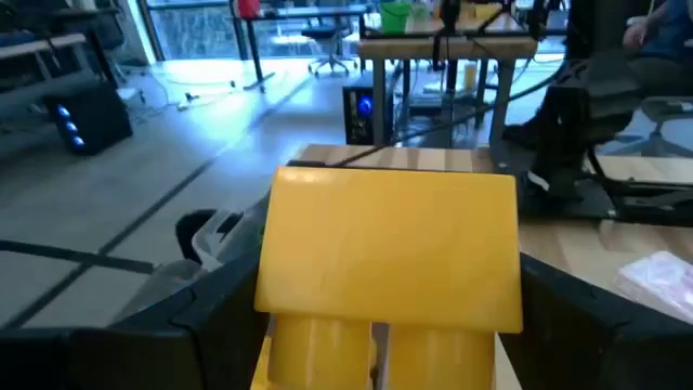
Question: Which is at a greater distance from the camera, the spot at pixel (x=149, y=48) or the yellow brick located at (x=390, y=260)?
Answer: spot at pixel (x=149, y=48)

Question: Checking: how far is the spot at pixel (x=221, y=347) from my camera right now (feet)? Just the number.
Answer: 0.2

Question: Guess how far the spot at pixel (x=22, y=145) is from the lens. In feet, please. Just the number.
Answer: 10.4

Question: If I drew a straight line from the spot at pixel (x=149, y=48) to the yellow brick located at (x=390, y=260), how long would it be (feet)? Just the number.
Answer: 20.3

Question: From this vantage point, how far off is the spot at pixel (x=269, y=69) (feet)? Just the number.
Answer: 15.7

